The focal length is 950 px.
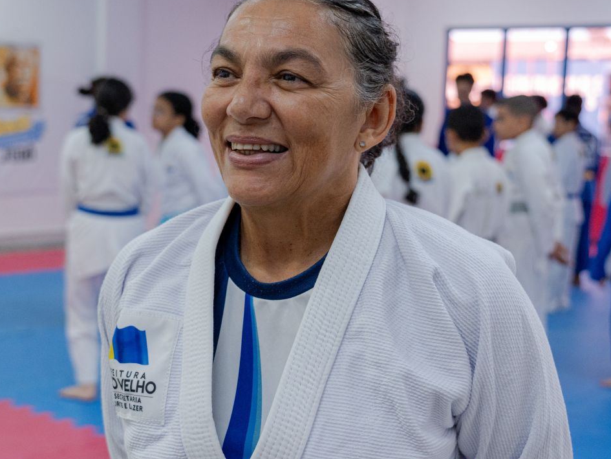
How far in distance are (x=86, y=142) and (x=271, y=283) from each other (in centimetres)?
379

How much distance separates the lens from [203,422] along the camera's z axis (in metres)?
1.31

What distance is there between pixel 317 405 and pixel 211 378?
177 millimetres

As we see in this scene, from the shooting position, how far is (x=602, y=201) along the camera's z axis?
11715mm

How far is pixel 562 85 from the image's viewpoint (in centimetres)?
1370

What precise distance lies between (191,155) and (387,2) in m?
9.39

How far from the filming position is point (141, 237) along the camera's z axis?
1546mm

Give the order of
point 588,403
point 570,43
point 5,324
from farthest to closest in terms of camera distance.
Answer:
point 570,43 → point 5,324 → point 588,403

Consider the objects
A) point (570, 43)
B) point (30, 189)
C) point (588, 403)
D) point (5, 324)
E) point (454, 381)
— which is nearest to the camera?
point (454, 381)

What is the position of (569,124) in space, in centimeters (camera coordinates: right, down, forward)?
(229, -91, 820)

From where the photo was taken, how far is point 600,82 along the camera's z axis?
1340 centimetres

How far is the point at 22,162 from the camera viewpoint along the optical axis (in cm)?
1013

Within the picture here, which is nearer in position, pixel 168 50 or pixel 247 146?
pixel 247 146

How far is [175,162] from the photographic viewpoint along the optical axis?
5.42m

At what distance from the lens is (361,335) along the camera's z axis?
4.25 ft

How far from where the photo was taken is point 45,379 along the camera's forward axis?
532cm

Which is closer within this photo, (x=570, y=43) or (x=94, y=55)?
(x=94, y=55)

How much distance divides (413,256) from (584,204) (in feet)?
27.2

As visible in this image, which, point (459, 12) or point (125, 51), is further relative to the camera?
point (459, 12)

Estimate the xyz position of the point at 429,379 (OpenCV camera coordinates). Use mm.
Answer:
(167, 202, 1278)

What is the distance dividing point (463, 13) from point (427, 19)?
2.06 ft

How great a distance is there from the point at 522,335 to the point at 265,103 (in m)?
0.48

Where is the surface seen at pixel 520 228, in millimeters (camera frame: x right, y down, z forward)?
(1299, -4, 5736)
